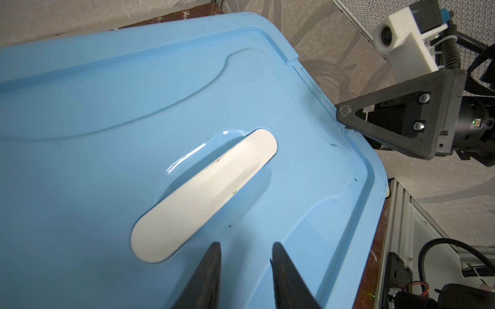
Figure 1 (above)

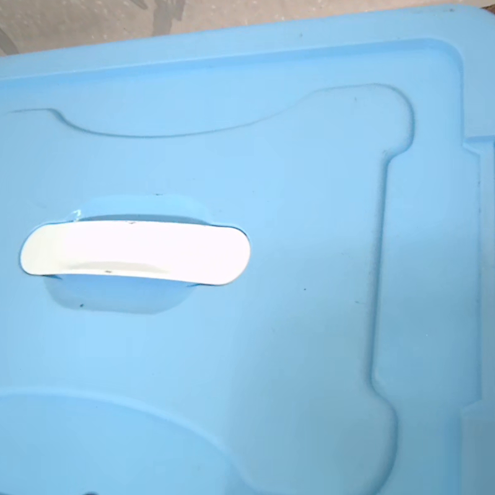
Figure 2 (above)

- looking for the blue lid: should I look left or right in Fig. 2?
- right
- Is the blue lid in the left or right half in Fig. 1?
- left
